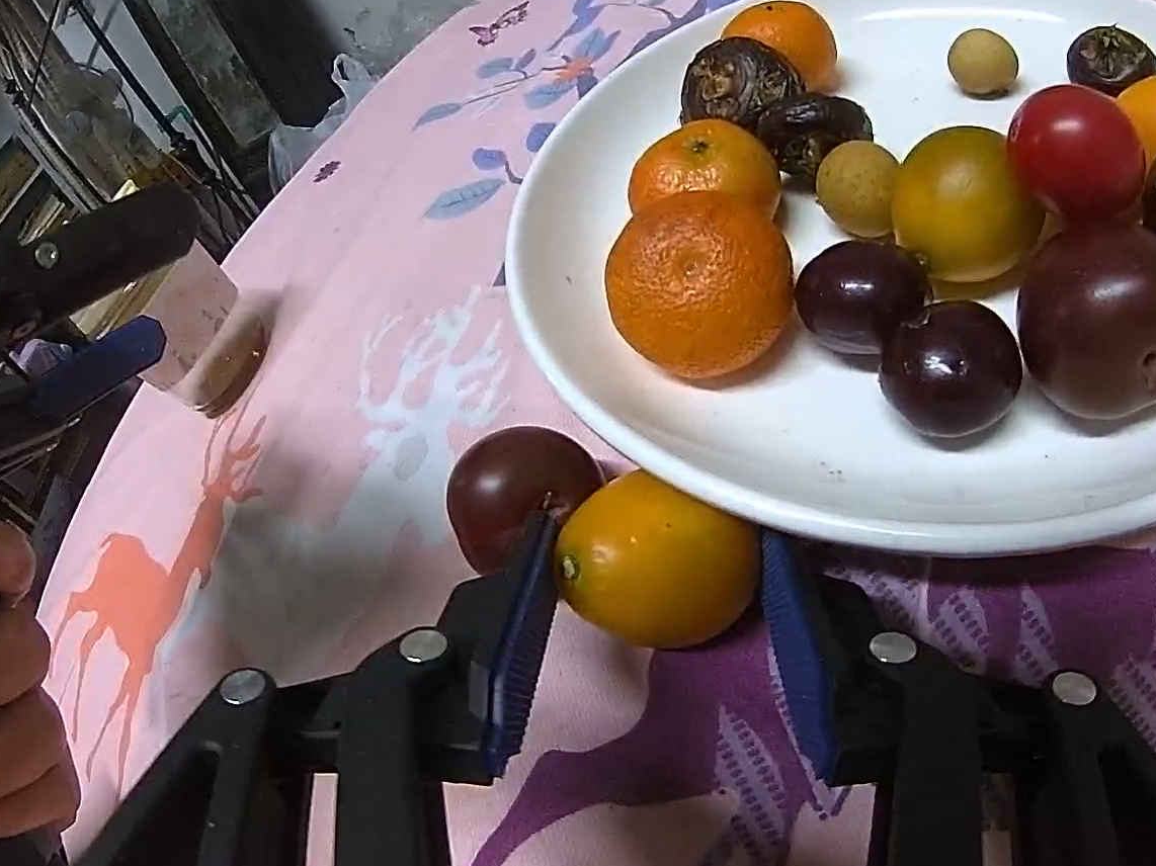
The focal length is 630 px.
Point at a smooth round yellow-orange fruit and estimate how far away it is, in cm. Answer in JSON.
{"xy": [654, 567], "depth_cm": 10.7}
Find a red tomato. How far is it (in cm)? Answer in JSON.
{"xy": [1075, 151], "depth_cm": 9.6}
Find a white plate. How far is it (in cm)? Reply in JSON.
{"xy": [800, 448], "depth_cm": 13.1}
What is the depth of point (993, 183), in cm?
12.1
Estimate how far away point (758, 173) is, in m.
0.161
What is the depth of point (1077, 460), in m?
0.104
